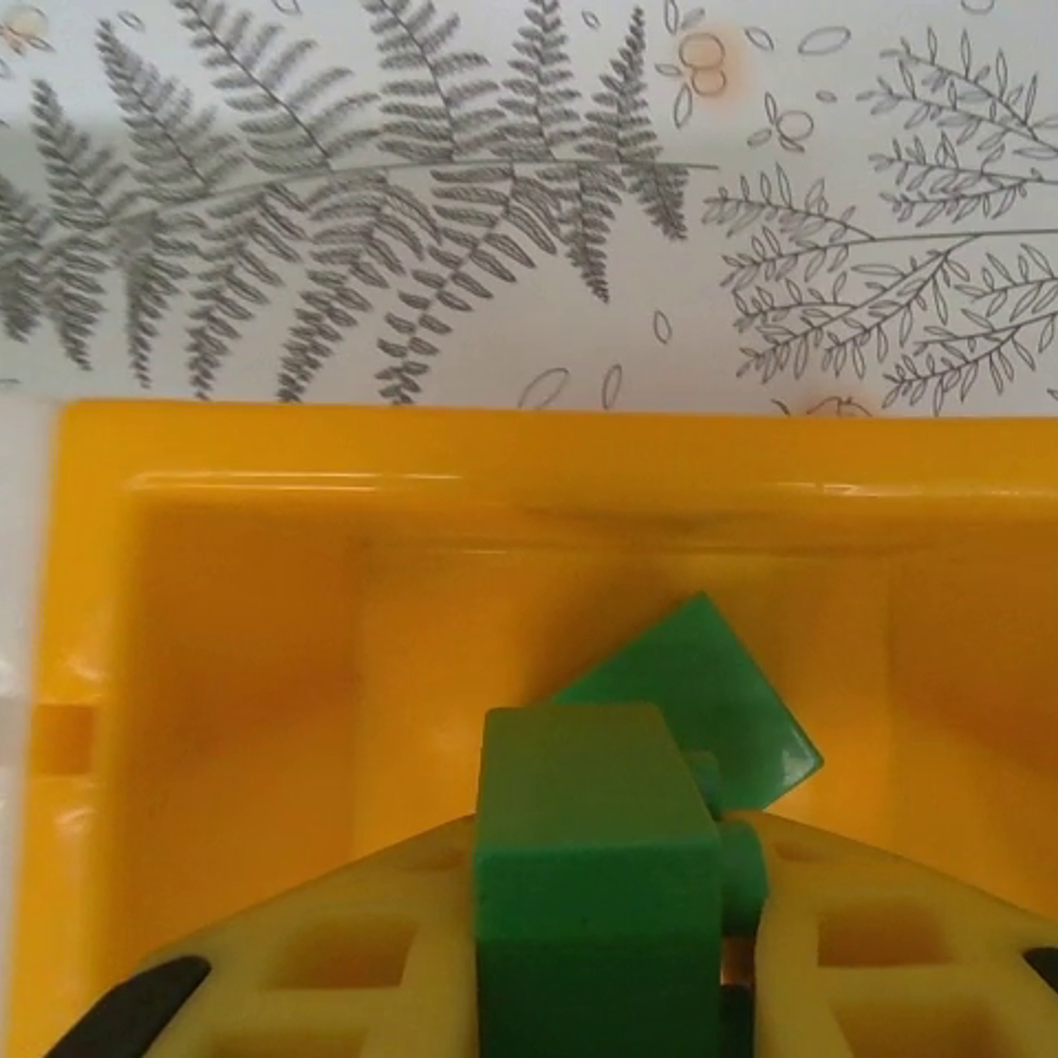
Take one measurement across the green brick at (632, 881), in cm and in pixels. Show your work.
Actual span ≈ 2.0 cm
Edge pixels: (474, 881), (721, 881)
Span in pixels = 721 - 474 = 247 px
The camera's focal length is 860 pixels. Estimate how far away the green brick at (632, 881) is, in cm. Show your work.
Distance from the camera = focal length × actual span / span in pixels = 860 × 2.0 / 247 = 7.0 cm
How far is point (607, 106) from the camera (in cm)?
17.3
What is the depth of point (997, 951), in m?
0.06
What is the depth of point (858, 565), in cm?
15.9
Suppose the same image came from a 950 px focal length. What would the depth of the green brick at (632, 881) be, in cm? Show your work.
Distance from the camera = focal length × actual span / span in pixels = 950 × 2.0 / 247 = 7.7 cm
